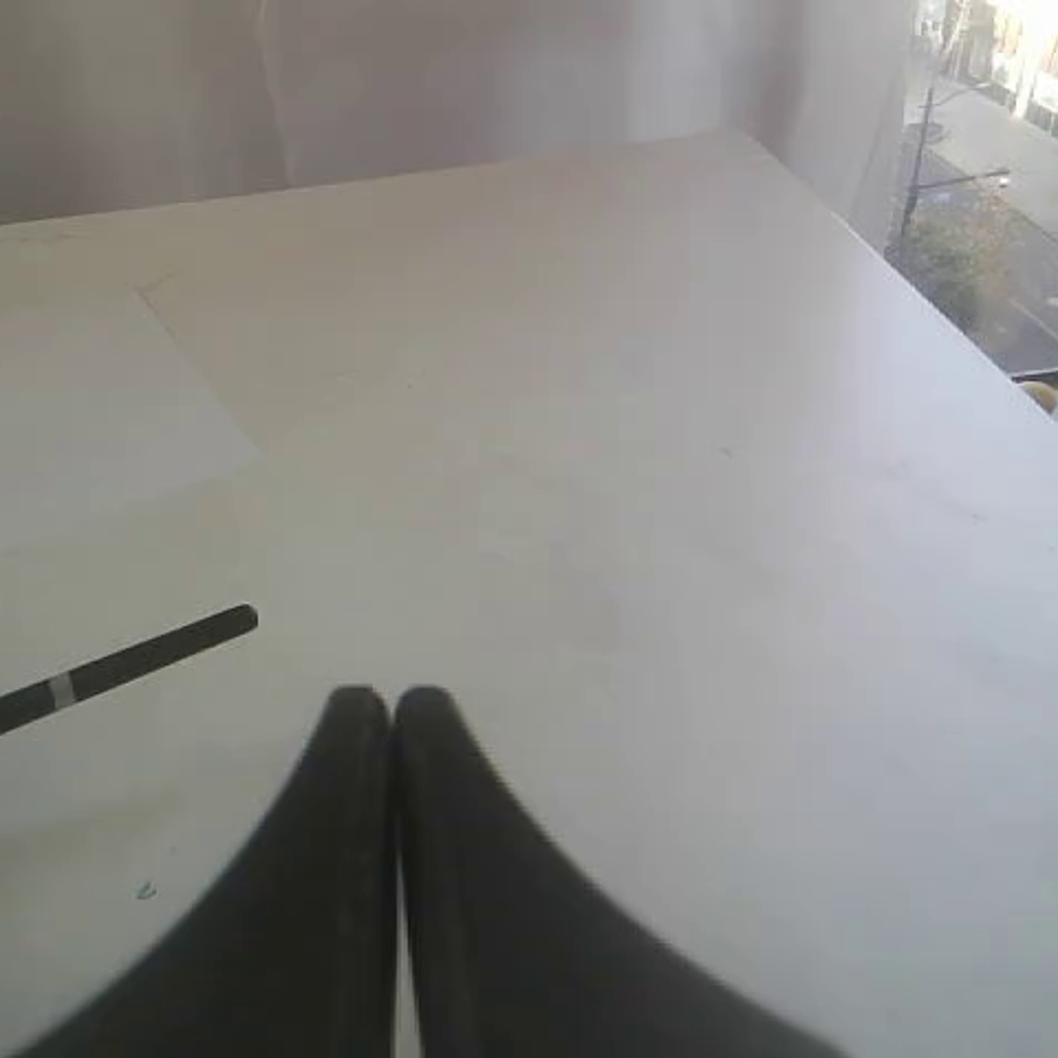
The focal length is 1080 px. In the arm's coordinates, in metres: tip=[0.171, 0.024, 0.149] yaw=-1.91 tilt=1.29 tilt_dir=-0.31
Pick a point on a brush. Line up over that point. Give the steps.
Brush: at (1, 715)
Going straight down, the gripper lands: below the image
Gap right in the image ≈ -0.114 m
Gap up in the image ≈ 0.128 m
Image right, in the arm's axes = (cos(yaw), sin(yaw)) = (cos(-1.91), sin(-1.91)) = (-0.333, -0.943)
Image up, in the arm's axes = (-sin(yaw), cos(yaw)) = (0.943, -0.333)
Move = gap right * image right + gap up * image up = -0.114 * (-0.333, -0.943) + 0.128 * (0.943, -0.333) = (0.159, 0.065) m
Target = tip + move = (0.171, 0.024) + (0.159, 0.065) = (0.330, 0.089) m
Length of the move = sqrt(0.159^2 + 0.065^2) = 0.172 m
Lined up before the move (within 0.02 m)? 0.172 >= 0.02, so no
